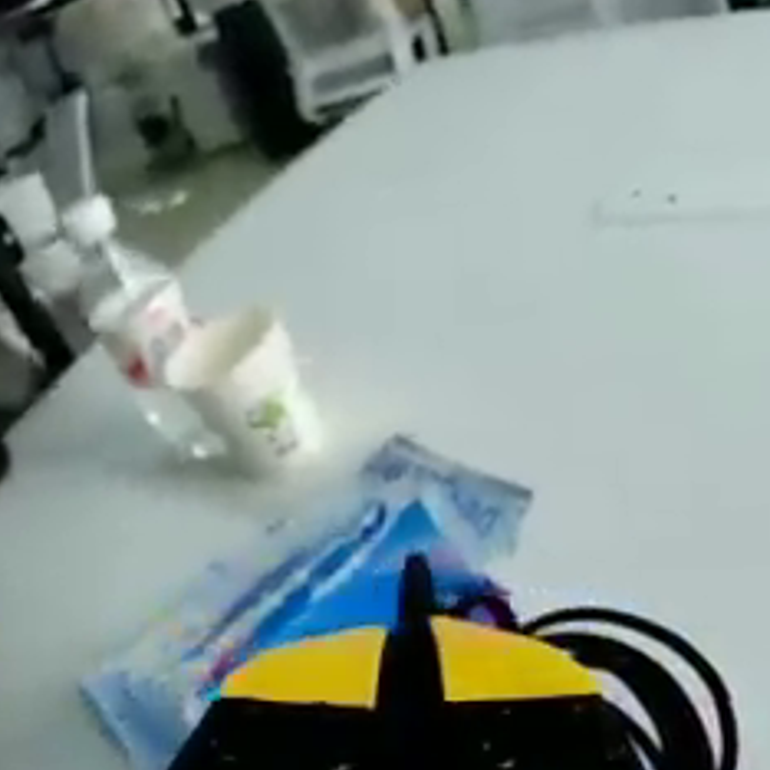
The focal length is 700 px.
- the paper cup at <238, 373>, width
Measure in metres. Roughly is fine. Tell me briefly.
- I'd estimate 0.06 m.
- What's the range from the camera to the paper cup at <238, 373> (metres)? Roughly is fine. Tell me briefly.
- Around 0.36 m.
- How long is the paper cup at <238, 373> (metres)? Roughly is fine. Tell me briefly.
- 0.10 m.
